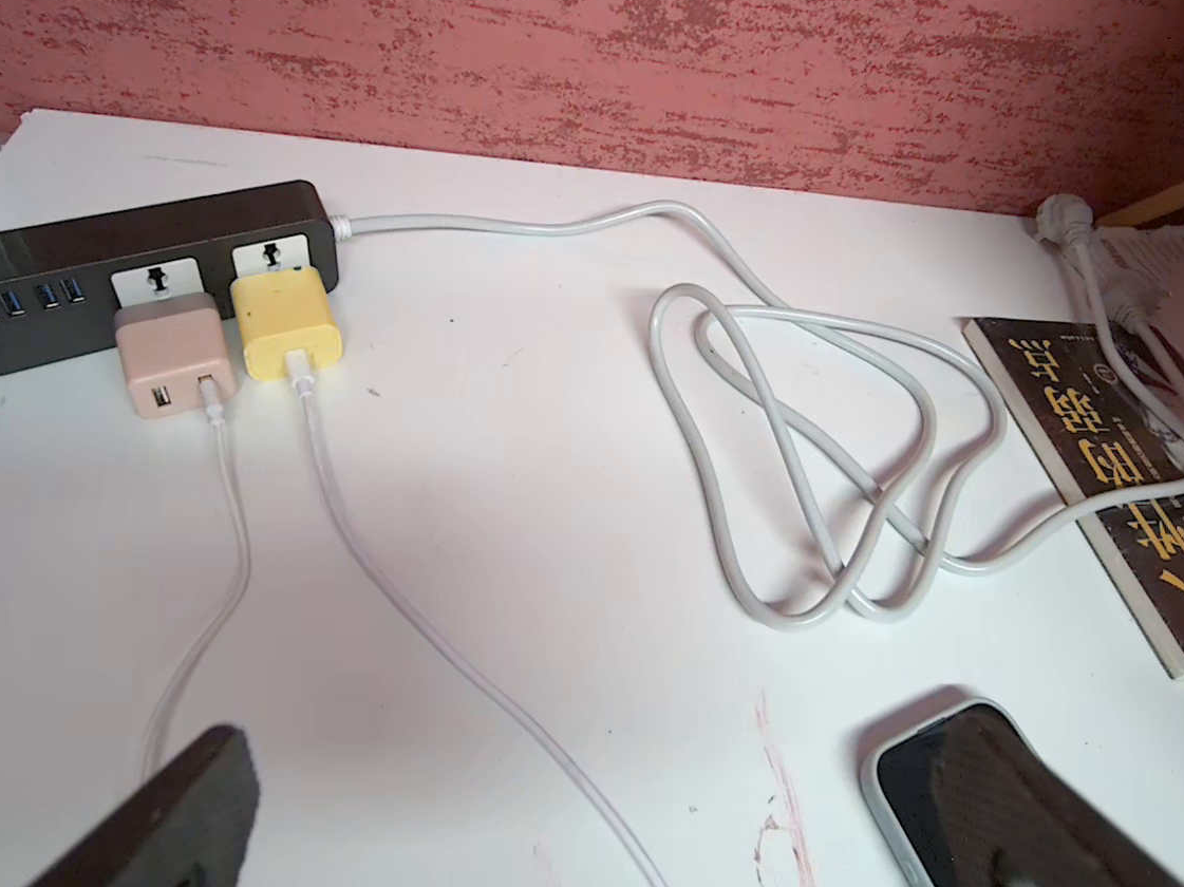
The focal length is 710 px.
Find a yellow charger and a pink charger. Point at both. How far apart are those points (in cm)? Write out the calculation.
Yellow charger: at (286, 326), depth ≈ 32.7 cm
Pink charger: at (167, 360), depth ≈ 30.4 cm
Difference across the image ≈ 4.4 cm
Depth difference = 32.7 − 30.4 = 2.3 cm
Distance = √(difference across the image² + depth difference²) = √(4.4² + 2.3²) = 5.0 cm
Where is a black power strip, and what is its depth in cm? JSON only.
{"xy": [130, 271], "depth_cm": 31.3}
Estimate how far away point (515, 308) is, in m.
0.399
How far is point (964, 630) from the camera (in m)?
0.320
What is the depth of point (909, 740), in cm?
27.4
